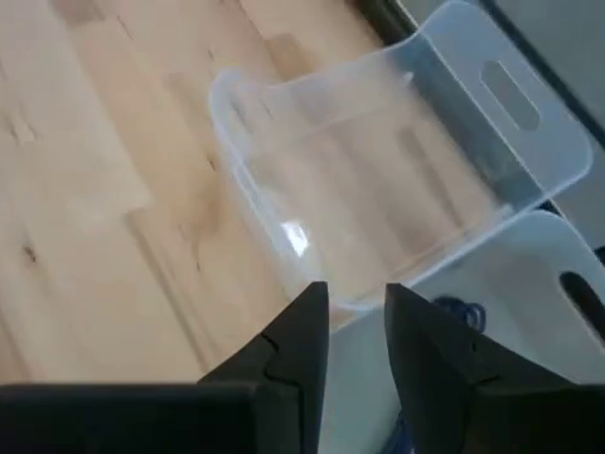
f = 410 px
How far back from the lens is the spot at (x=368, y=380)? 0.245 m
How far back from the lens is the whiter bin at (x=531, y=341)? 0.272 m
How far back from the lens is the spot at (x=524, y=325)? 0.275 m
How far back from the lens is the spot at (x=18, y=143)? 0.257 m
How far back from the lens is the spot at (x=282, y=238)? 0.267 m
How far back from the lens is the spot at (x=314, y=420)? 0.075 m
